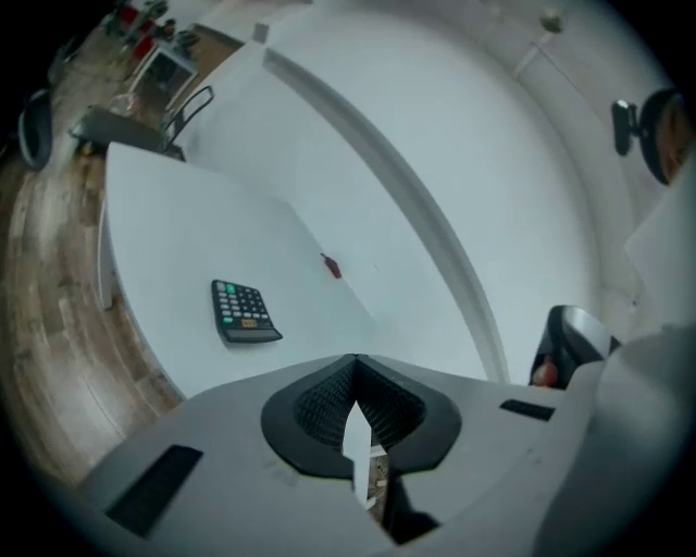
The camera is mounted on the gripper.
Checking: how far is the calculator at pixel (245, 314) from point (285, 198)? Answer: 835 mm.
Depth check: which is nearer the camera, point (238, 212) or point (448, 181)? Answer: Point (238, 212).
